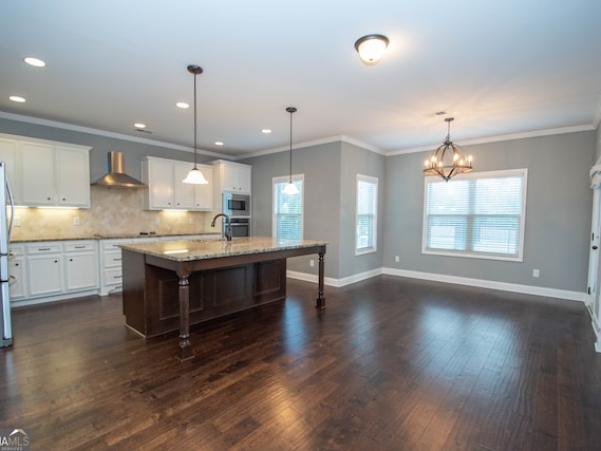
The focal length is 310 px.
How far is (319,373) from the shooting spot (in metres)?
2.48

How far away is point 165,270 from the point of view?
3.21 metres

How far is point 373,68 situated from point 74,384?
11.9 ft

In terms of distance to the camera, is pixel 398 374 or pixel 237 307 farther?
pixel 237 307

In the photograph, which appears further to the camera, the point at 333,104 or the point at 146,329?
the point at 333,104

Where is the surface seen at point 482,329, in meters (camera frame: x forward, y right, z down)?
(3.49, 2.08, 1.18)

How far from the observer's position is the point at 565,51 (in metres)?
2.54

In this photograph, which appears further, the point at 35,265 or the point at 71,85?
the point at 35,265

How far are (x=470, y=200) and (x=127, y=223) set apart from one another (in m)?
6.29

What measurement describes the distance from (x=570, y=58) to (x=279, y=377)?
3.67 m

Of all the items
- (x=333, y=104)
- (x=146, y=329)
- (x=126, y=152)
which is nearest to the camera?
(x=146, y=329)

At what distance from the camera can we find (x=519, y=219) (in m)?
5.13

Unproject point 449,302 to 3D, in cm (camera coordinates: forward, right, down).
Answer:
(450, 220, 114)

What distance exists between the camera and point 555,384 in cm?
235

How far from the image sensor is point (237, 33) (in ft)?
7.72

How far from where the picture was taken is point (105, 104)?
3846 mm

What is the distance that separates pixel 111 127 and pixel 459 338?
5.70 m

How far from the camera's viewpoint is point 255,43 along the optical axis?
2.49 m

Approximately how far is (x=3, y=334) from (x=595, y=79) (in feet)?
20.7

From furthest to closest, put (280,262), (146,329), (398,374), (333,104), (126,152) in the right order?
1. (126,152)
2. (280,262)
3. (333,104)
4. (146,329)
5. (398,374)

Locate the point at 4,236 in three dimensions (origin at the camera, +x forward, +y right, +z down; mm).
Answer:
(2915, -2819, 101)

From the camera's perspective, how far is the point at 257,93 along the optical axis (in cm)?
350

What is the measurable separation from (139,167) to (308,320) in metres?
4.23
